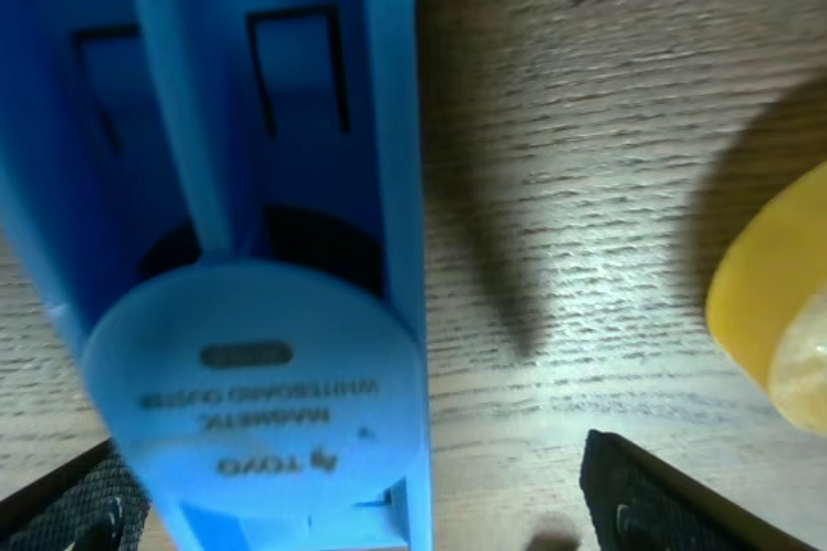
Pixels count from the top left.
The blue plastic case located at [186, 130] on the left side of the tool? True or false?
true
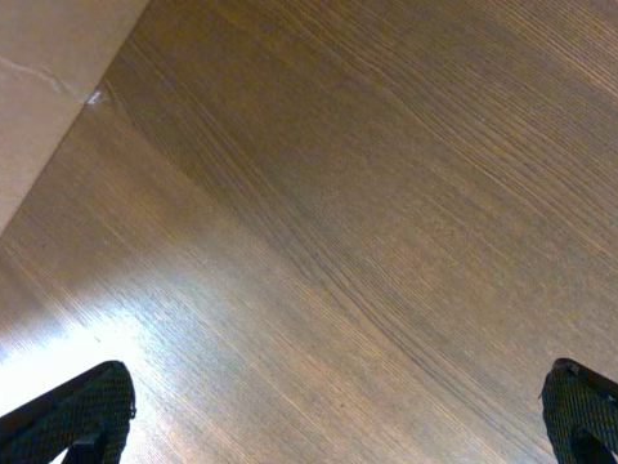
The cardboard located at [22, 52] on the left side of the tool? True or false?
true
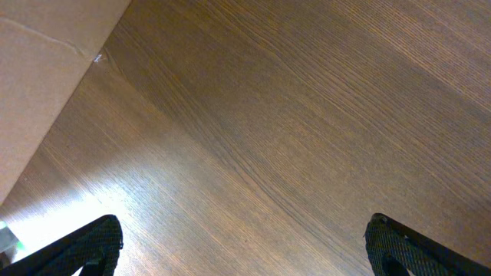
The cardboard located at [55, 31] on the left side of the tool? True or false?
true
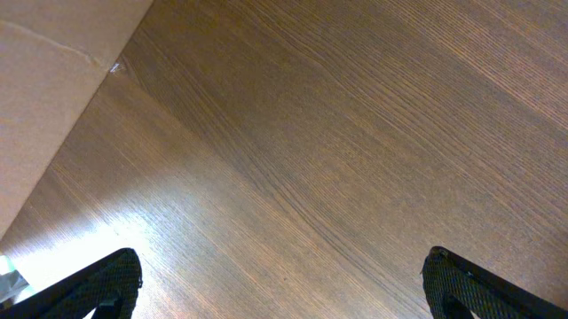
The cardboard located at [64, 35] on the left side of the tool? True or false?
true
